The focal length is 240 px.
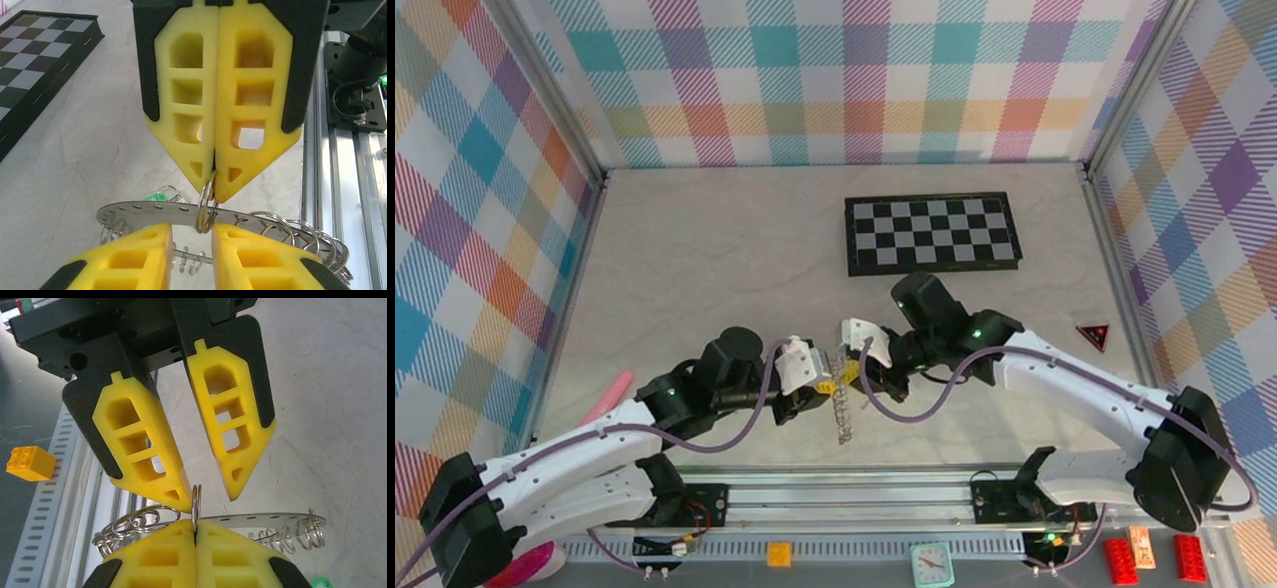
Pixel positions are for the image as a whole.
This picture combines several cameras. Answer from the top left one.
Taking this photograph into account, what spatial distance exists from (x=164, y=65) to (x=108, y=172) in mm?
254

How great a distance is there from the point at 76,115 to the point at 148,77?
1.083 feet

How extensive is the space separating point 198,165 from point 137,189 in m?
0.215

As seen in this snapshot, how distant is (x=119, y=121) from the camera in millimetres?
351

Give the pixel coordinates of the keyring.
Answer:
(201,219)

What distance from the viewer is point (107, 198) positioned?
28.1 centimetres

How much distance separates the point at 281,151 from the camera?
72 mm

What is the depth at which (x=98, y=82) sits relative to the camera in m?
0.408

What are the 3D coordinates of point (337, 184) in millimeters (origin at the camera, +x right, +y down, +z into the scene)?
(171, 44, 273)

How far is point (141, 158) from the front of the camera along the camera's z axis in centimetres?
31.1

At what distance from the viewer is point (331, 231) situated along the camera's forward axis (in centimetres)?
24.3

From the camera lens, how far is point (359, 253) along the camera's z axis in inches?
9.03

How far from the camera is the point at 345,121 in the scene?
1.030 feet

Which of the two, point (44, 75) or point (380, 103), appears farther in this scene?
point (44, 75)

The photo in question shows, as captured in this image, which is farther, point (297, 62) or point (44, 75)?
point (44, 75)

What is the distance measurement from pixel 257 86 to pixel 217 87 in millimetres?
12

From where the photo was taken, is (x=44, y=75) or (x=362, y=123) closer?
(x=362, y=123)

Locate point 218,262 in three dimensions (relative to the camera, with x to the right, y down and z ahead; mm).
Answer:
(9, 36, 73)
